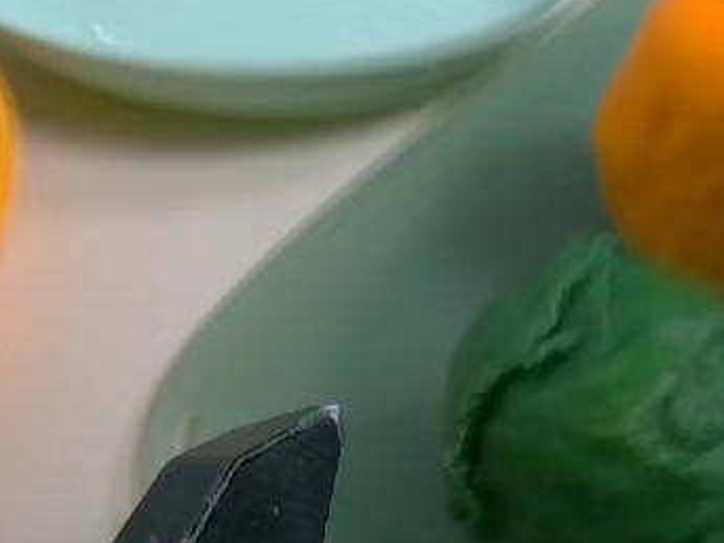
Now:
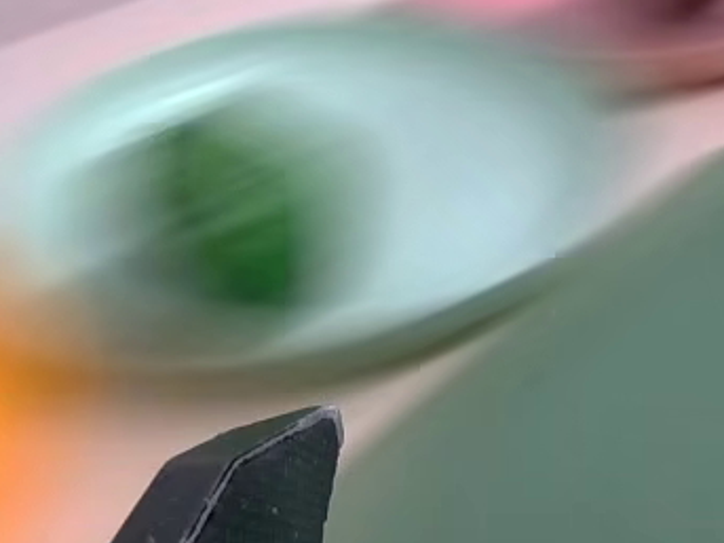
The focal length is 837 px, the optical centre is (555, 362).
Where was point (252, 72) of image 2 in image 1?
out of view
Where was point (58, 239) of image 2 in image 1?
out of view
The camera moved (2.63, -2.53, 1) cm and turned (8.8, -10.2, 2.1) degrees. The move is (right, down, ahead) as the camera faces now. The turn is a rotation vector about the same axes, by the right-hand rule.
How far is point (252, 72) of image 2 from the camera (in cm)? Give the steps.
In image 1: out of view, so can't triangulate
Estimated depth: about 32.7 cm
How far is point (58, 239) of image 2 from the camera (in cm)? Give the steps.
In image 1: out of view, so can't triangulate
Estimated depth: about 24.2 cm
